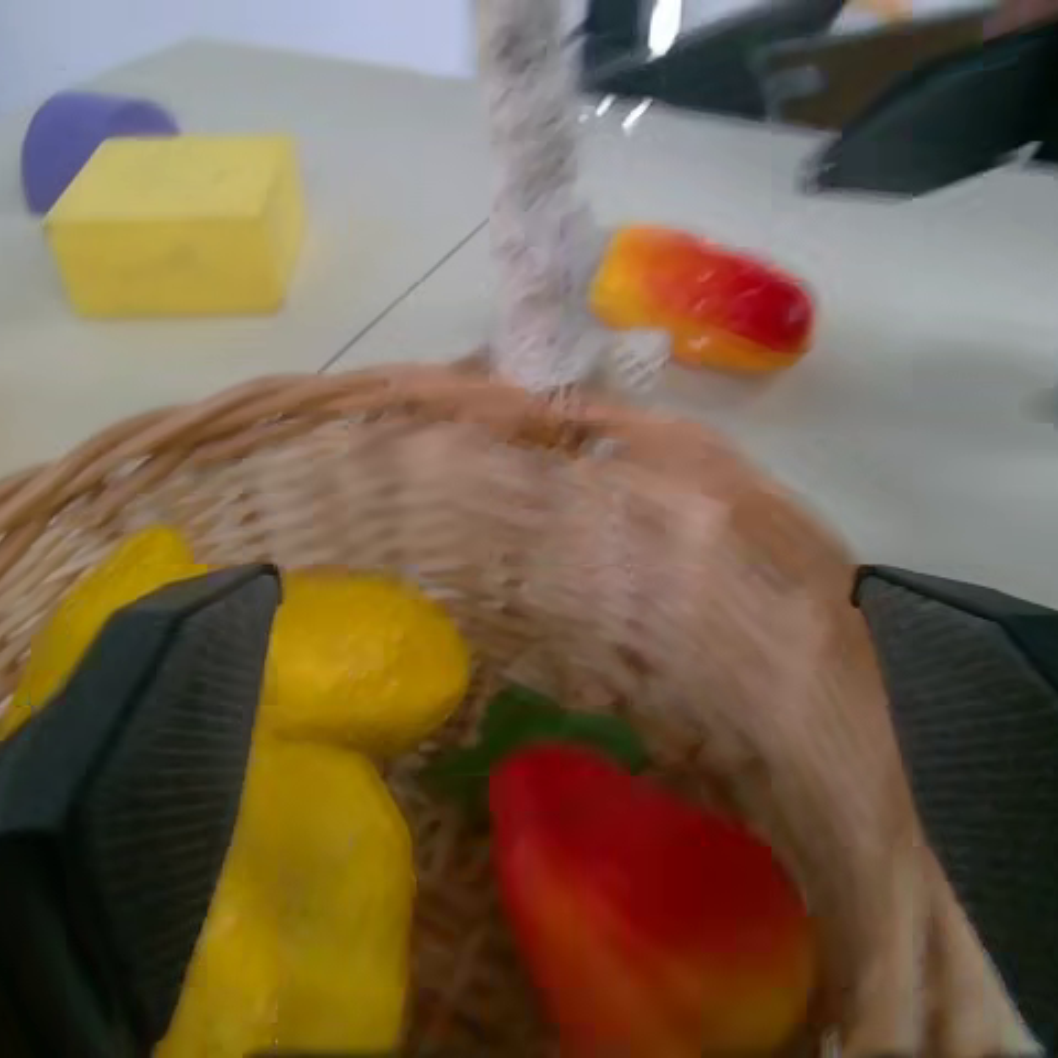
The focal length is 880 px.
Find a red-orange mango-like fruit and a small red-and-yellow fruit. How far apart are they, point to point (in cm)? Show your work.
Red-orange mango-like fruit: pixel (708, 294), depth ≈ 35.8 cm
Small red-and-yellow fruit: pixel (655, 893), depth ≈ 14.1 cm
Offset in the image plane ≈ 17.0 cm
Depth offset = 35.8 - 14.1 = 21.7 cm
Straight-line distance = sqrt(offset in the image plane^2 + depth offset^2) = sqrt(17.0^2 + 21.7^2) = 27.6 cm
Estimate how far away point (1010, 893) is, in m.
0.07
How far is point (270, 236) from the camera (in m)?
0.41
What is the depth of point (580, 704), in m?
0.24
